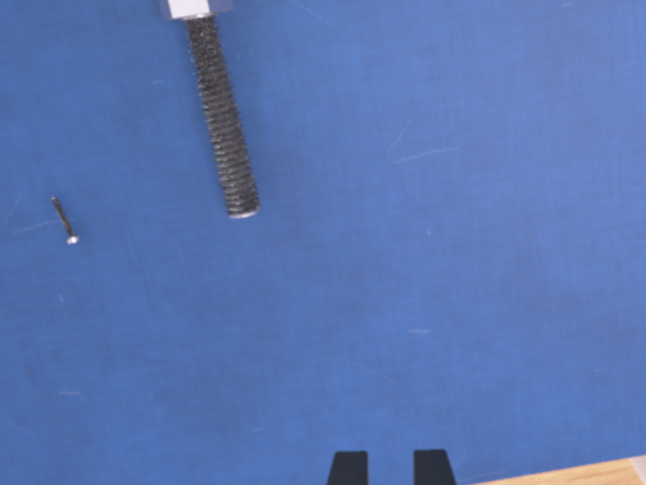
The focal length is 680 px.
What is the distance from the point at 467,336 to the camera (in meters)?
0.33

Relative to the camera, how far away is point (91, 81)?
30.6 centimetres

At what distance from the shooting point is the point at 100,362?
1.150 ft

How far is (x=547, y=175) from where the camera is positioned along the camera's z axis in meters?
0.30

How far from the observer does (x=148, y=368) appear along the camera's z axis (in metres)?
0.35

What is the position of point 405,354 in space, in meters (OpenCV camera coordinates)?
(0.042, 0.057, 0.339)

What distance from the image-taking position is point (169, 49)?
30.0 cm

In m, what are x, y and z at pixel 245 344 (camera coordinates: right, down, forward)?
(-0.038, 0.051, 0.343)

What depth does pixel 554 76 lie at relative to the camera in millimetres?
291

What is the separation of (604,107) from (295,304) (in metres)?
0.17

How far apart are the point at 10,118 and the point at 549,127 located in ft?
0.78

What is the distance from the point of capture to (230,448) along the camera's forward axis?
363 millimetres
